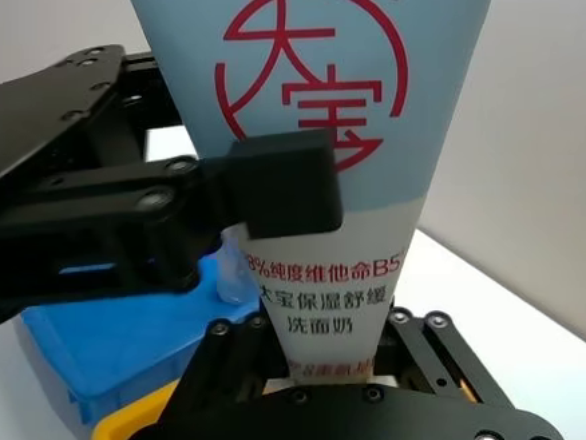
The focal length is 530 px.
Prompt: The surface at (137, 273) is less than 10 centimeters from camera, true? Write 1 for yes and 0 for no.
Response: 1

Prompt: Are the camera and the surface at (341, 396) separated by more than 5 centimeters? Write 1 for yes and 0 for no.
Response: 1

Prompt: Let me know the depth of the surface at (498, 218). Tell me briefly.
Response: Maybe 57.3 centimeters.

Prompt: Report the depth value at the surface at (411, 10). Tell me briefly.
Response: Close to 7.9 centimeters.

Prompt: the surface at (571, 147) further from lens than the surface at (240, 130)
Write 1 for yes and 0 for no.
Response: 1

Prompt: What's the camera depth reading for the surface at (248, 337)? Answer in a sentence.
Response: It's about 14.9 centimeters away.

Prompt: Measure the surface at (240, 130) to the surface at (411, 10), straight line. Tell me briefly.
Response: Approximately 3.5 centimeters.

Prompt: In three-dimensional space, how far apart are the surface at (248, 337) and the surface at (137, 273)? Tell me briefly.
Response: Looks like 7.0 centimeters.

